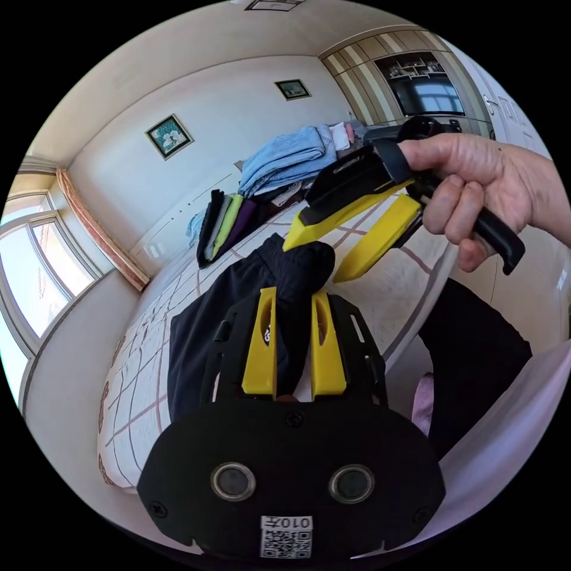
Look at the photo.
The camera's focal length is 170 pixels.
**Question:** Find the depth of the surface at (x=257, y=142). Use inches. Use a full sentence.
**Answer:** From the lens, the surface at (x=257, y=142) is about 86.5 inches away.

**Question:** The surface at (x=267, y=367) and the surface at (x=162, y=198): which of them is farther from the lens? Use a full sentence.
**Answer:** Of the surface at (x=267, y=367) and the surface at (x=162, y=198), the one with the larger depth is the surface at (x=162, y=198).

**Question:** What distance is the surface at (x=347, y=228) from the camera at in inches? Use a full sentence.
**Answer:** The distance between the lens and the surface at (x=347, y=228) is 17.1 inches.

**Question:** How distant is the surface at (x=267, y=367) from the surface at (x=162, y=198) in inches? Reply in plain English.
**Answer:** Straight-line distance, the surface at (x=162, y=198) to the surface at (x=267, y=367): 123.1 inches.

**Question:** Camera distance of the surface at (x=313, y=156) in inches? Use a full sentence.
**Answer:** Along the camera's viewing axis, the surface at (x=313, y=156) is 23.0 inches out.

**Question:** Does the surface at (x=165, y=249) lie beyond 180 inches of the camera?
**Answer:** nope

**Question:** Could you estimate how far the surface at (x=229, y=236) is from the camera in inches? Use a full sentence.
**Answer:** In this image, the depth of the surface at (x=229, y=236) is roughly 32.9 inches.

